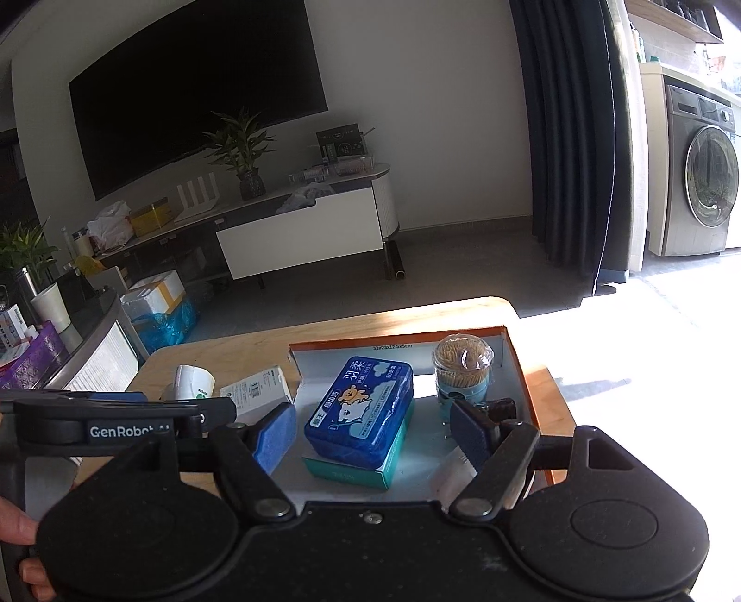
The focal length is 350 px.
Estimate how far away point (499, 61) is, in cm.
109.5
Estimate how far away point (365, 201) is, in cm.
109.3
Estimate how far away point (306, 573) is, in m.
0.040
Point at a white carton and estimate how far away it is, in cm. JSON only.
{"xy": [260, 391], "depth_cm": 34.0}
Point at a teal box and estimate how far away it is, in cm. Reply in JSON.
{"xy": [320, 467], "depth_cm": 25.5}
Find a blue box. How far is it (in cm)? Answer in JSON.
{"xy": [353, 427], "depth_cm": 23.2}
